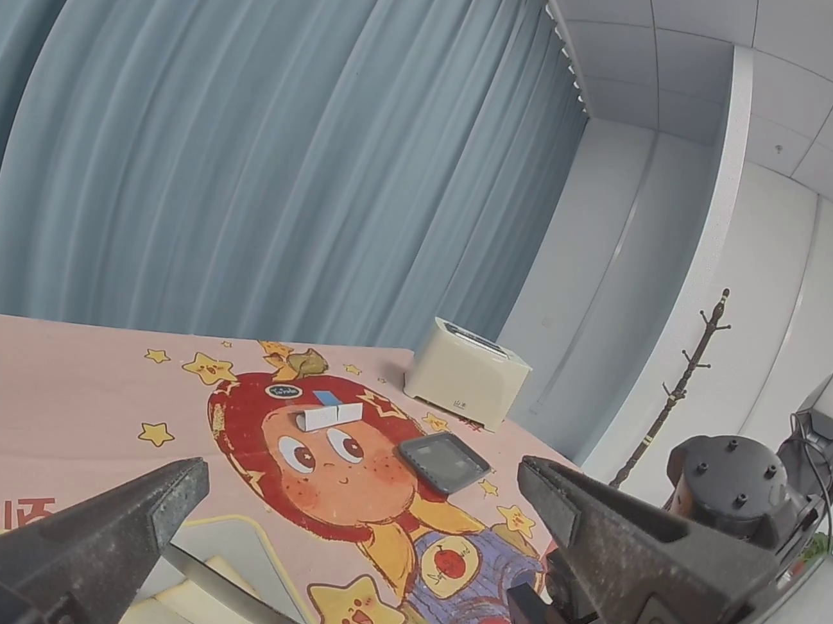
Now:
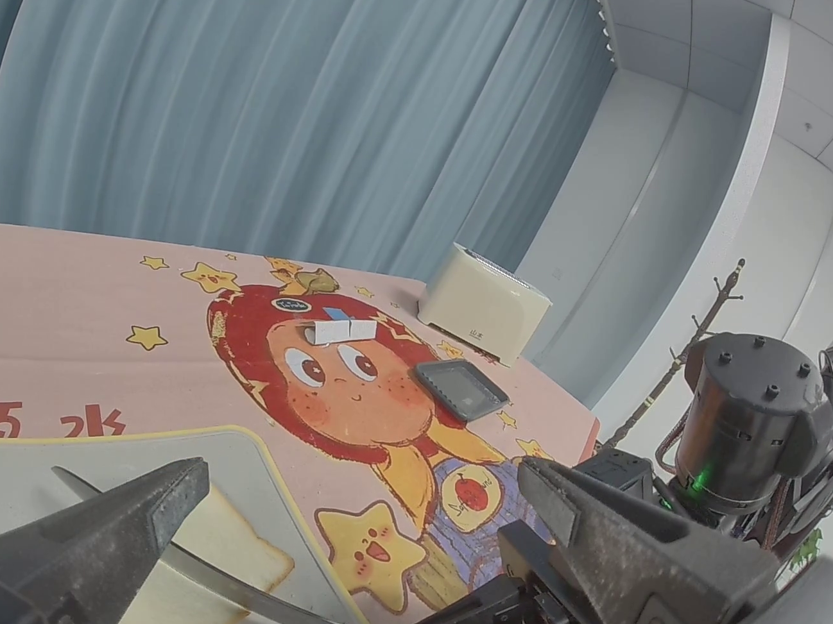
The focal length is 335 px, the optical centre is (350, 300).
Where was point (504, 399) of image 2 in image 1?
[486, 468]
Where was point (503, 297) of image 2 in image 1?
[483, 368]
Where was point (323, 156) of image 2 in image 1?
[311, 230]
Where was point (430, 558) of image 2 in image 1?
[409, 622]
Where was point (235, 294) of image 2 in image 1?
[231, 384]
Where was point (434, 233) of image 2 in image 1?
[421, 295]
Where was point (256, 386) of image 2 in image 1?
[253, 476]
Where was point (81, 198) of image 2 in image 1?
[82, 275]
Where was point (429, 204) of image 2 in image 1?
[415, 268]
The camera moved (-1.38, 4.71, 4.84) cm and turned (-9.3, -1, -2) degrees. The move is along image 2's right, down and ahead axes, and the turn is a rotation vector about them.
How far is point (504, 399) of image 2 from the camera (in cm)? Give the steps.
Same point in image 1: (486, 468)
Lens distortion: too large to triangulate
Depth ~ 47.2 cm
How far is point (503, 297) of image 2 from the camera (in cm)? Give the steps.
Same point in image 1: (483, 368)
Lens distortion: too large to triangulate
Depth ~ 60.1 cm
